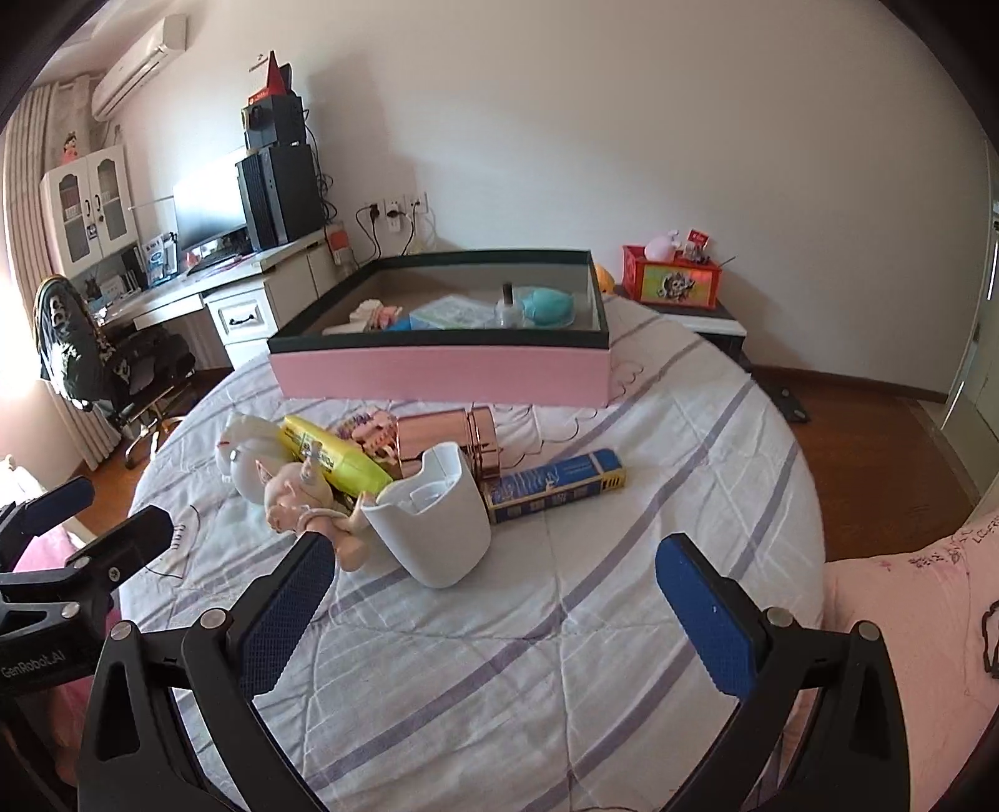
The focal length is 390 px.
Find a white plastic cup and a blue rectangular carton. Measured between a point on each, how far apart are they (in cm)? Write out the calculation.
White plastic cup: at (431, 519), depth ≈ 15.6 cm
Blue rectangular carton: at (556, 485), depth ≈ 20.2 cm
Offset across the image ≈ 6.0 cm
Depth offset = 20.2 - 15.6 = 4.6 cm
Distance = √(offset across the image² + depth offset²) = √(6.0² + 4.6²) = 7.6 cm
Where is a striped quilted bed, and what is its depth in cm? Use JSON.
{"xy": [562, 625], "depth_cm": 15.1}
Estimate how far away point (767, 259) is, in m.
1.178
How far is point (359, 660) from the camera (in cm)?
14.1
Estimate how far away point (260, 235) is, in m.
1.041
